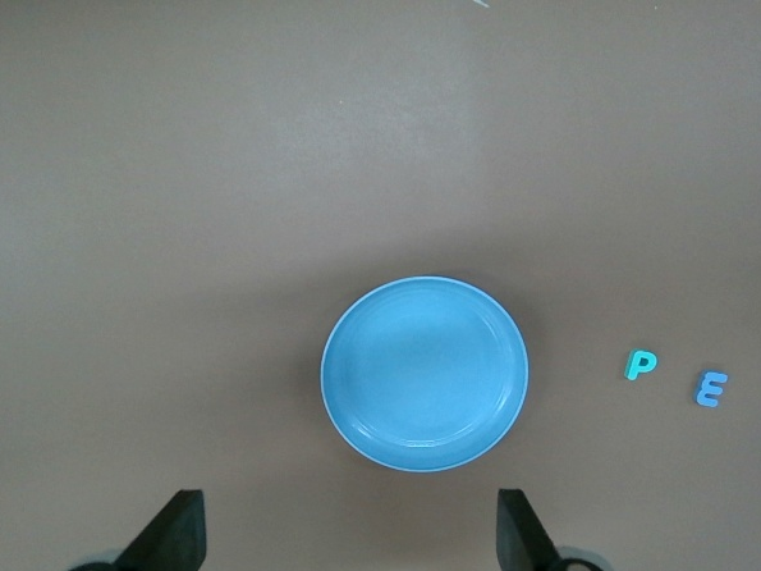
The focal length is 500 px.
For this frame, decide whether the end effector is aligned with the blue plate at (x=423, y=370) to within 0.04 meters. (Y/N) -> N
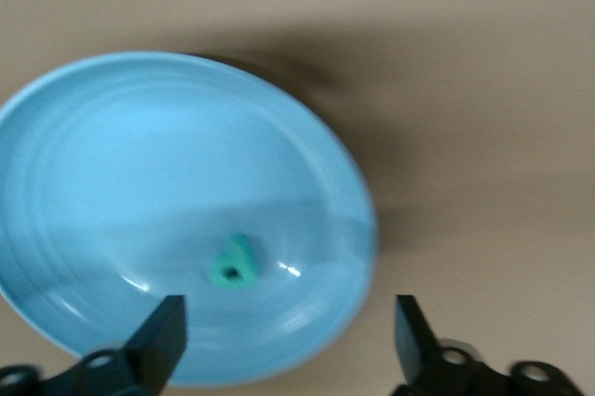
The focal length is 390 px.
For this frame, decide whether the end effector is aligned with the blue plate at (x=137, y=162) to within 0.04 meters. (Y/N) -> N
